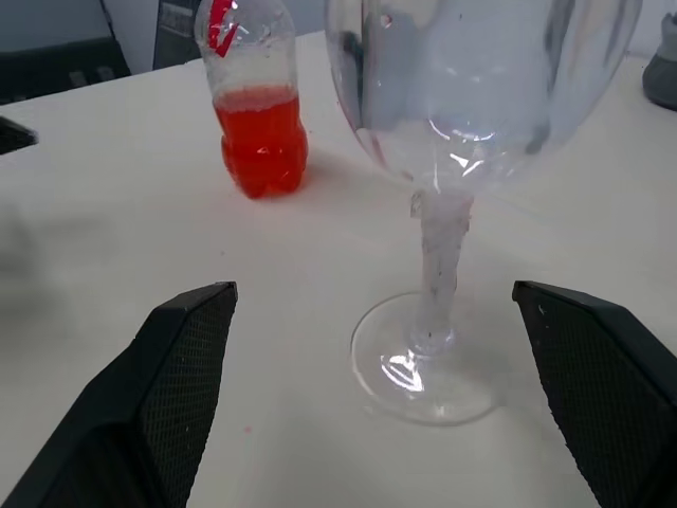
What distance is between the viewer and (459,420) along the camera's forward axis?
0.511ft

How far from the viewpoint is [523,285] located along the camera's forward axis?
3.89 inches

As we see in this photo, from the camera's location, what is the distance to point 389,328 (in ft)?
0.630

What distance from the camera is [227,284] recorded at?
9.8cm

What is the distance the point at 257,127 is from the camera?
26.2 cm

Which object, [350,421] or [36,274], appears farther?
[36,274]

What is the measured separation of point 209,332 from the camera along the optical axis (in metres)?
0.083

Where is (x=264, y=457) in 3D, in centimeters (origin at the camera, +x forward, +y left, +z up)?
(14.6, 2.4, -7.1)

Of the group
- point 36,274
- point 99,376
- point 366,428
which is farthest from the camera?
point 36,274

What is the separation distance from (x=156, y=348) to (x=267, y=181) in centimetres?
22.8

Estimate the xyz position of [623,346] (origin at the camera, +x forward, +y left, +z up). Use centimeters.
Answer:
(6.6, -4.7, -1.5)

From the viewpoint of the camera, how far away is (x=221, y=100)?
250 mm

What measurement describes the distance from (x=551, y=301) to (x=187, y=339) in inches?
2.85

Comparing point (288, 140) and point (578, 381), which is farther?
point (288, 140)

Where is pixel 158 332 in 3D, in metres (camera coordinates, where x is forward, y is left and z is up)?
(0.070, 0.030, -0.013)

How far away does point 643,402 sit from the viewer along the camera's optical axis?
0.198 feet

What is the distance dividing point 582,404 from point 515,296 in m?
0.032

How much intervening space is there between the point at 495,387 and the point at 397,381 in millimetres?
39

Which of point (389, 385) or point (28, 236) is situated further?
point (28, 236)

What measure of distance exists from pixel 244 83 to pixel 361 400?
0.192m

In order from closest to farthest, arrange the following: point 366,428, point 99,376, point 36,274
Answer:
point 99,376, point 366,428, point 36,274

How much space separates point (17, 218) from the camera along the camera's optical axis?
0.291m

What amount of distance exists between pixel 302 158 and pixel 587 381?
0.252 m
